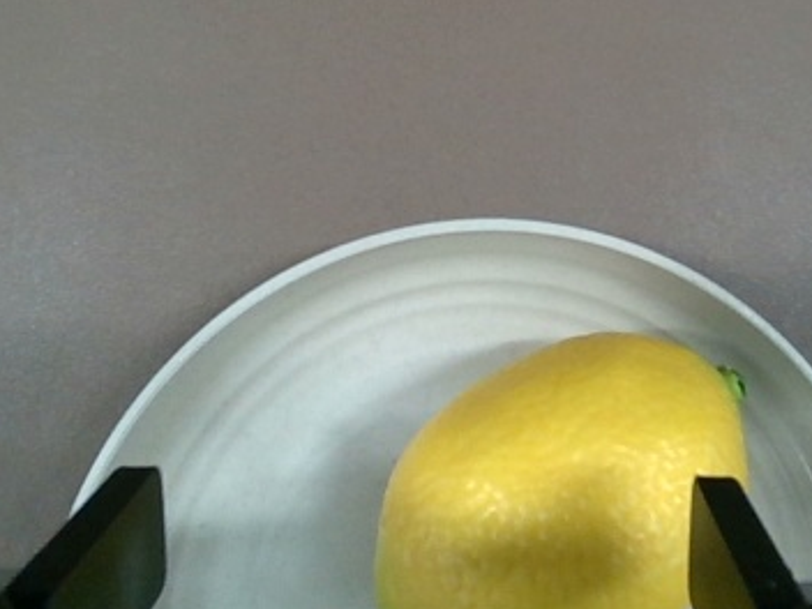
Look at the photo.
Compute the depth of the lemon in camera coordinates. Tell me briefly.
6.3in or so.
Along the gripper's pointing direction, would the smooth beige plate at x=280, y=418 lie beyond a 1in advance? Answer yes or no.
Yes.
Need to align with the smooth beige plate: what's my horizontal and vertical correction? Tell me briefly.
Just 1.5in left and 0.0in up.
Which way must you shift to be aligned with the lemon: left or right? Tell me briefly.
Right, no doubt.
